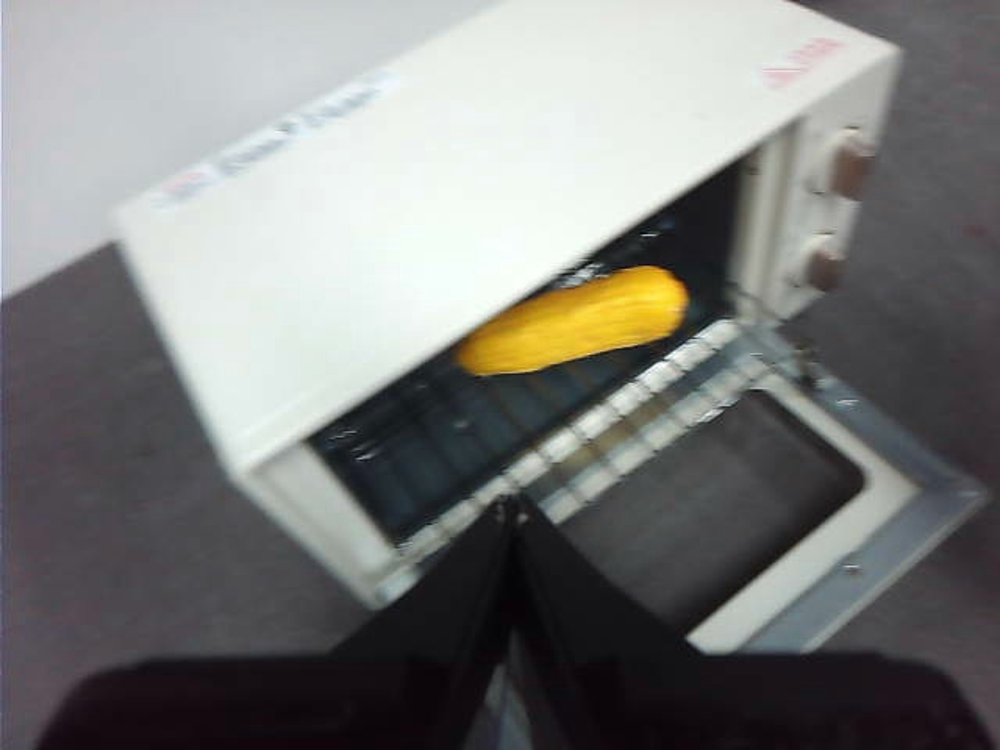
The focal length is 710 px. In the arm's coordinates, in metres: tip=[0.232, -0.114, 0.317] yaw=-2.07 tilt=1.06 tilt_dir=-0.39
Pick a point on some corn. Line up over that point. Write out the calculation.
Corn: at (574, 317)
Where the gripper would land: below the image
Error right in the image ≈ 0.001 m
Error up in the image ≈ 0.212 m
Image right, in the arm's axes = (cos(yaw), sin(yaw)) = (cos(-2.07), sin(-2.07)) = (-0.479, -0.878)
Image up, in the arm's axes = (-sin(yaw), cos(yaw)) = (0.878, -0.479)
Move = error right · image right + error up · image up = 0.001 · (-0.479, -0.878) + 0.212 · (0.878, -0.479) = (0.186, -0.102) m
Target = tip + move = (0.232, -0.114) + (0.186, -0.102) = (0.418, -0.216) m
Distance to move = √(0.186² + (-0.102)²) = 0.212 m
Lined up before moving (within 0.02 m)? 0.212 ≥ 0.02, so no
